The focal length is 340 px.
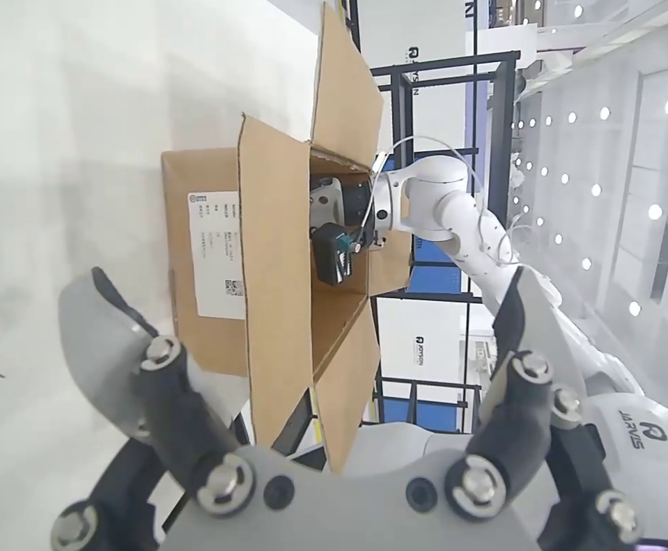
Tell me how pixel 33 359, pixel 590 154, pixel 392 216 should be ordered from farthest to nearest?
pixel 590 154
pixel 392 216
pixel 33 359

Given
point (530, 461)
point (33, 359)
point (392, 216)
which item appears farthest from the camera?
point (392, 216)

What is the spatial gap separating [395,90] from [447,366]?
3.291 m

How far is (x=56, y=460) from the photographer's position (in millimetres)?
250

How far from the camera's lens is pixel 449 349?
141.61 inches

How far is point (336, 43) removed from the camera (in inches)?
11.16

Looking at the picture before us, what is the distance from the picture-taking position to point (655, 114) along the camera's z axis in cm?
364.6

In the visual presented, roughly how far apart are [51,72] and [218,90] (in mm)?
198

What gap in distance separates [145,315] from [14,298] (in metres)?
0.110

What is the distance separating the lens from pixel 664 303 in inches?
152.89

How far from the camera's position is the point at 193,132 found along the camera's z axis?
36.3 centimetres

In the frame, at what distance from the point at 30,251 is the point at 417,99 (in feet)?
10.464

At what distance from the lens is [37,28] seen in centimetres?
21.4

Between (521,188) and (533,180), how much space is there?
247 millimetres

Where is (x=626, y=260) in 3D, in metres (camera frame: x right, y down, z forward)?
(4.081, -0.193, 4.296)

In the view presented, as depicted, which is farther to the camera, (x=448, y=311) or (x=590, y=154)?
(x=590, y=154)

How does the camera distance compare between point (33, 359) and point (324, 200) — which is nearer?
point (33, 359)

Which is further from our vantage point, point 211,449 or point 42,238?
point 42,238

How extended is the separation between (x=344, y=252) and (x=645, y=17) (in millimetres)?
5159

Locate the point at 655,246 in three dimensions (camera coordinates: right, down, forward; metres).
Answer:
(4.081, -0.359, 3.841)

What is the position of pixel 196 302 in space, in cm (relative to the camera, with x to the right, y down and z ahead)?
(-13.7, 2.7, 34.2)

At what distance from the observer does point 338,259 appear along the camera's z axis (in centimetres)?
36.7

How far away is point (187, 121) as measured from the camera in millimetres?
353
